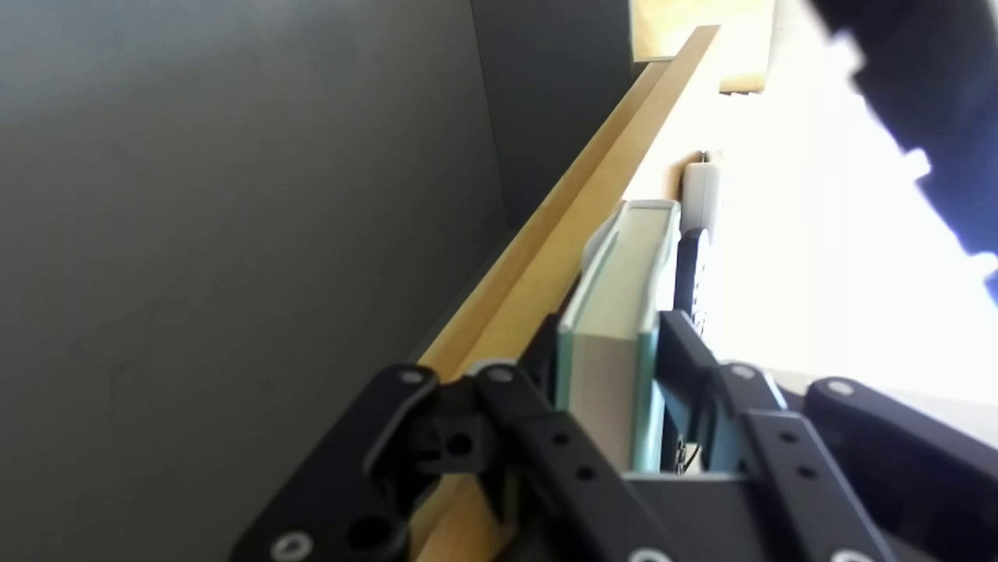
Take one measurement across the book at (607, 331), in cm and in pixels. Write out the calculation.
Real size ~ 2.5 cm
Endpoints: (558, 327), (657, 336)
Apparent size = sqrt((657 - 558)**2 + (336 - 327)**2) = 99 px
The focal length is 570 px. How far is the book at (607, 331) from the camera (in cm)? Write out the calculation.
Distance from the camera = focal length * real size / apparent size = 570 * 2.5 / 99 = 14.4 cm
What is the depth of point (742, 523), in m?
0.086
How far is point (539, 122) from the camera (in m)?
0.592
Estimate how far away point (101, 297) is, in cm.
28.8
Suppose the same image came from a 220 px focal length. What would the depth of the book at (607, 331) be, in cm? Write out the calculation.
Distance from the camera = focal length * real size / apparent size = 220 * 2.5 / 99 = 5.6 cm
